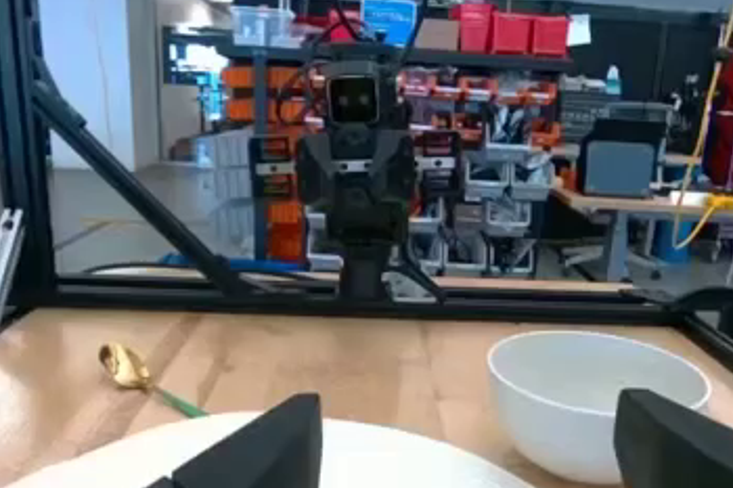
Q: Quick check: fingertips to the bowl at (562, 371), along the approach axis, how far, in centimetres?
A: 37
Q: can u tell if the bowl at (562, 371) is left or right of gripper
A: right
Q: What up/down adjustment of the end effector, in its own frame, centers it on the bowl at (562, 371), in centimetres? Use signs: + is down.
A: 18
